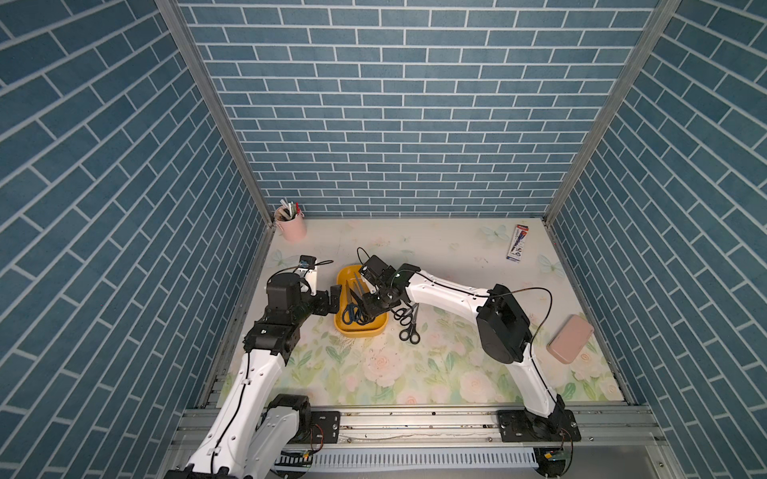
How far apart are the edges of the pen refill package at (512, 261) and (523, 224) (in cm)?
18.8
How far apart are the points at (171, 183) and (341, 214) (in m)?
0.62
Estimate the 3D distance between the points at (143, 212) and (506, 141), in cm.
103.5
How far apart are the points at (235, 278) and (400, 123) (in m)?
0.77
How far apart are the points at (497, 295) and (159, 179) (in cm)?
79.9
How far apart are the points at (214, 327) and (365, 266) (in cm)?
54.7
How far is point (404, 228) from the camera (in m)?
1.22
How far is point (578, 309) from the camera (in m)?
0.99
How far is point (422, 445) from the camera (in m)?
0.73
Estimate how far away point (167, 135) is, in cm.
72.3
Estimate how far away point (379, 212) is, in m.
1.25
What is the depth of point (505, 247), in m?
1.14
